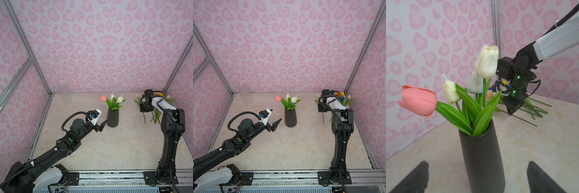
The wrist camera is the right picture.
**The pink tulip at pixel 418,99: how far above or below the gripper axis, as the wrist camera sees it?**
up: 0.027 meters

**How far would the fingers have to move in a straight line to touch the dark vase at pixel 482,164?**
0.153 meters

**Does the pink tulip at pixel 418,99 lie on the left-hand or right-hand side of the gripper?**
left

